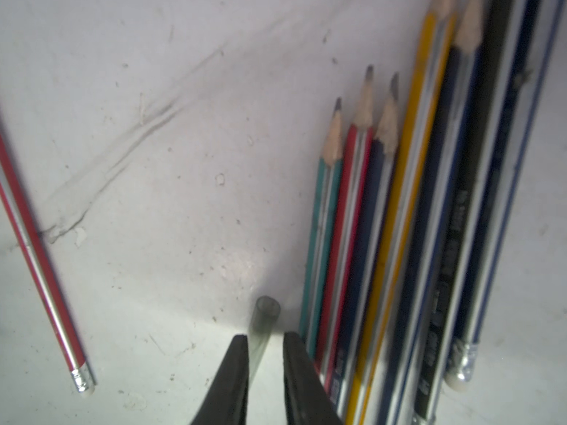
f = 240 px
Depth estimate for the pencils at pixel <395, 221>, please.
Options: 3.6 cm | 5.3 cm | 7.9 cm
7.9 cm
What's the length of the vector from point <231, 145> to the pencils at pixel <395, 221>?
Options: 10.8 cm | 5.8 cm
5.8 cm
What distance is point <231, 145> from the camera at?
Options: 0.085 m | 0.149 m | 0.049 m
0.085 m
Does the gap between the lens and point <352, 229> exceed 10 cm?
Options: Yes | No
No
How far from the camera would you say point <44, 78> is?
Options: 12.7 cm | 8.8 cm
8.8 cm
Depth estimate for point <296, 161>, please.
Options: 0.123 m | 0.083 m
0.083 m
